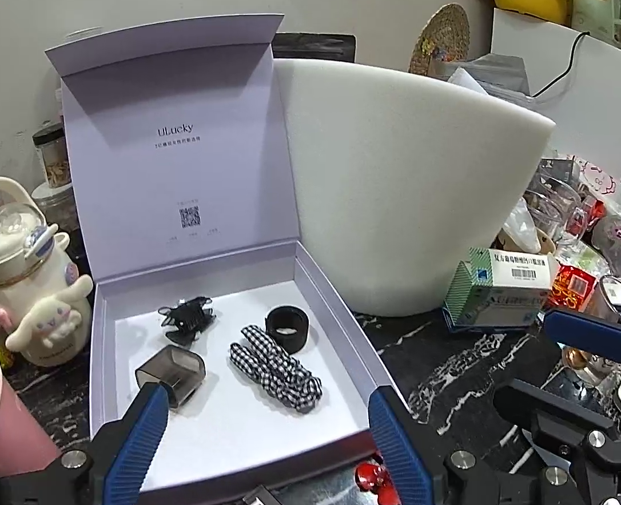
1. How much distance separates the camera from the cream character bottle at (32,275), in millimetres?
Its depth is about 225 millimetres.
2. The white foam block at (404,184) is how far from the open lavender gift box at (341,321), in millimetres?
The distance is about 137 millimetres.
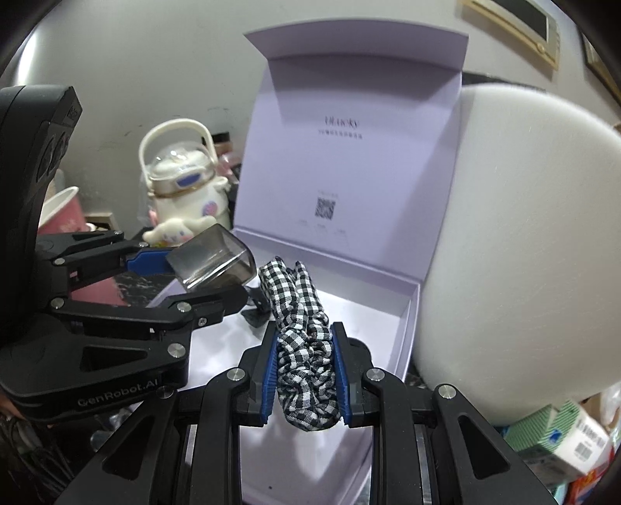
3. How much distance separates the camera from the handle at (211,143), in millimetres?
Its depth is about 249 millimetres.
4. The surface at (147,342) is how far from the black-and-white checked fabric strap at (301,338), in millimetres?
The distance is about 66 millimetres.
